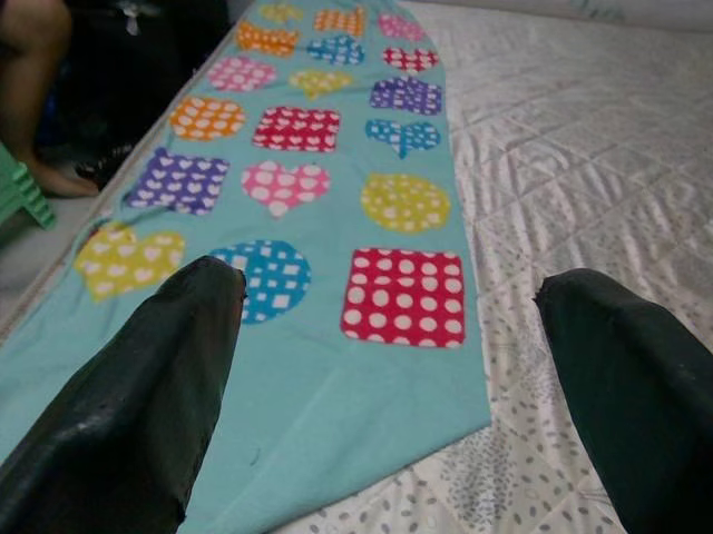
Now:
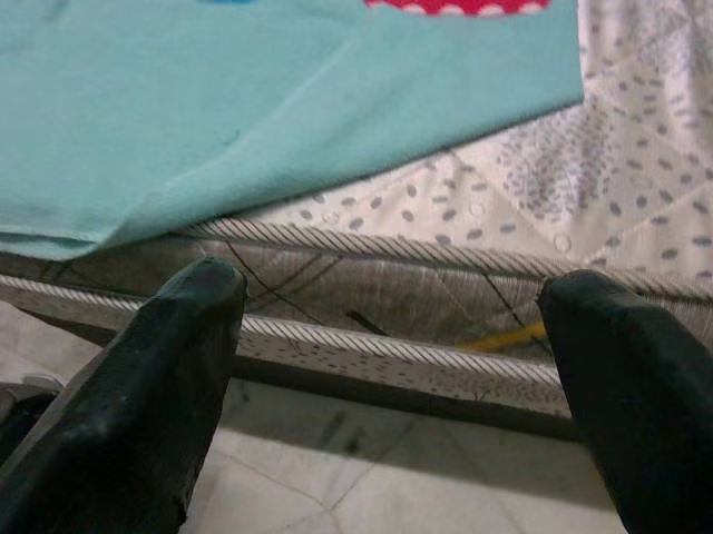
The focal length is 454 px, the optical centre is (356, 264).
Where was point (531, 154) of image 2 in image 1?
[462, 471]
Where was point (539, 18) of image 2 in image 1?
[458, 351]
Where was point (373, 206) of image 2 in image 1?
[361, 520]
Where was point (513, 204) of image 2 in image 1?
[454, 516]
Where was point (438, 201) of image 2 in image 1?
[405, 515]
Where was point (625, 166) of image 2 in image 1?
[521, 481]
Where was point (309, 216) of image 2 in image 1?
[316, 530]
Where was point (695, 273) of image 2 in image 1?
out of view
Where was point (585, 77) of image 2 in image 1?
[490, 401]
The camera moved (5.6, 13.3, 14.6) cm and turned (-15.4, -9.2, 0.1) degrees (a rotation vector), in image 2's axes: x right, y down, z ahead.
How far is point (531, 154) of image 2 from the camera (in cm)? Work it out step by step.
Same point in image 1: (462, 471)
Lens distortion: small
With the camera's turn undone = (462, 471) rotated by (15.4, 9.2, -0.1) degrees = (531, 343)
Parallax in y = 343 − 154 = 189 px
Pixels from centre = 343 − 264 = 79 px
Depth = (focal length × move down − pixels from centre × move ahead) ÷ parallax = (454 × 13.3 − 79 × 14.6) ÷ 189 = (6038.2 − 1153.4) ÷ 189 = 4884.8 ÷ 189 = 25.8 cm
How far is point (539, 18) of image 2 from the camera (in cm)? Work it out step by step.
Same point in image 1: (458, 351)
Lens distortion: small
With the camera's turn undone = (458, 351) rotated by (15.4, 9.2, -0.1) degrees = (536, 229)
Parallax in y = 229 − 18 = 211 px
Pixels from centre = 229 − 264 = -35 px
Depth = (focal length × move down − pixels from centre × move ahead) ÷ parallax = (454 × 13.3 − (-35) × 14.6) ÷ 211 = (6038.2 − (-511)) ÷ 211 = 6549.2 ÷ 211 = 31.0 cm
